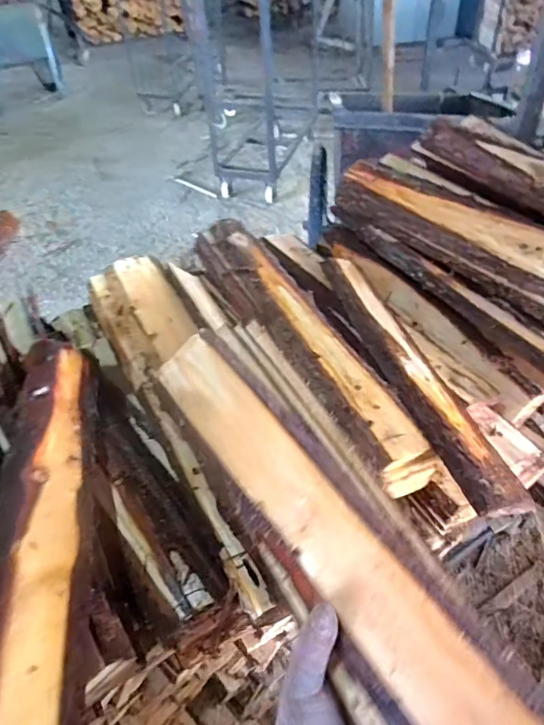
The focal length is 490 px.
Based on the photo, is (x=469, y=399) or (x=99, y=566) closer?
(x=99, y=566)

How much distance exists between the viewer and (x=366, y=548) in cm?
35.6

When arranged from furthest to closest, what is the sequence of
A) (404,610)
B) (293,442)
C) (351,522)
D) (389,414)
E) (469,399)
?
(469,399), (389,414), (293,442), (351,522), (404,610)

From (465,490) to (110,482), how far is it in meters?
0.379

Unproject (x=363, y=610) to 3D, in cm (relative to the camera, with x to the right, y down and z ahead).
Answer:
(6.9, 18.7, 33.7)

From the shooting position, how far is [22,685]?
0.332 metres

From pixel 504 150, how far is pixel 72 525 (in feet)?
2.421

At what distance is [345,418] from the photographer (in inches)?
19.43

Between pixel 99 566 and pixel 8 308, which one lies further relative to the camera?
pixel 8 308

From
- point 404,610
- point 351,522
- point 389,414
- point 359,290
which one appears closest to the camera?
point 404,610

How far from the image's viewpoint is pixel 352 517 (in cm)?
37.3

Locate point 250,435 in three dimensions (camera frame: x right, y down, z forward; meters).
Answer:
(-0.018, 0.071, 0.451)

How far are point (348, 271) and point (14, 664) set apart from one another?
0.616 m

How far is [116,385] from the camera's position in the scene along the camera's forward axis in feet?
2.243

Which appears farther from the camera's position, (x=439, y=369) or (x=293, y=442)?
(x=439, y=369)

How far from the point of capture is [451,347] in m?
0.640

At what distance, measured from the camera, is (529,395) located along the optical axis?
1.873 feet

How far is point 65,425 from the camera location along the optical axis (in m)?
0.547

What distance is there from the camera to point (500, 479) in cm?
41.6

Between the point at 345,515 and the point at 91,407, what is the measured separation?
0.357 metres

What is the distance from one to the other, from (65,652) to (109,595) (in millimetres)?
78

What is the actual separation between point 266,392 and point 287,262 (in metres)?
0.383

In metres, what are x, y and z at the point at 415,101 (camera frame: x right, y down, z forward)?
(0.670, -1.156, 2.401)
